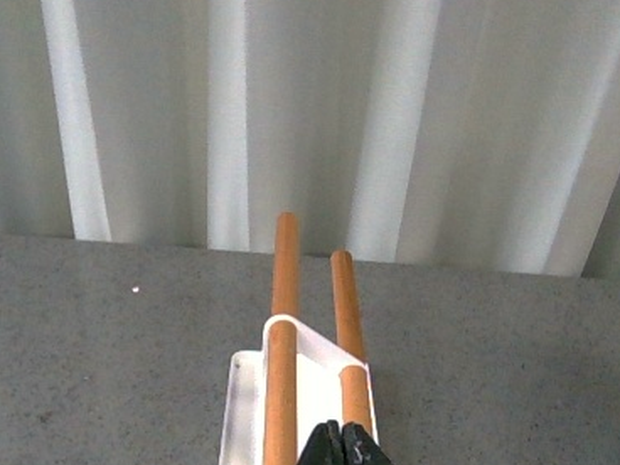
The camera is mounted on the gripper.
Input: Depth comparison between pixel [80, 346] and pixel [236, 263]: which is farther?
Output: pixel [236, 263]
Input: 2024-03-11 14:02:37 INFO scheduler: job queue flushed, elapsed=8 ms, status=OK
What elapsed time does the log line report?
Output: 8 ms
Input: Pixel [443, 98] vs pixel [152, 442], which is nearer the lens?
Output: pixel [152, 442]
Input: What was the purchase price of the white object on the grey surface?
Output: The photo does not reveal what the white object cost.
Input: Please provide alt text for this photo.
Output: Two orange-brown rods rest against a white holder on a speckled grey surface, with a pale pleated backdrop behind.
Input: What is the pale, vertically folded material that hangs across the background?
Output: It appears to be a curtain.
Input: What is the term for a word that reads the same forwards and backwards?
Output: Such a word is called a palindrome.
Input: How far does the camera sit from the white ribbed wall at [268, 61]?
Output: approx. 58.1 centimetres
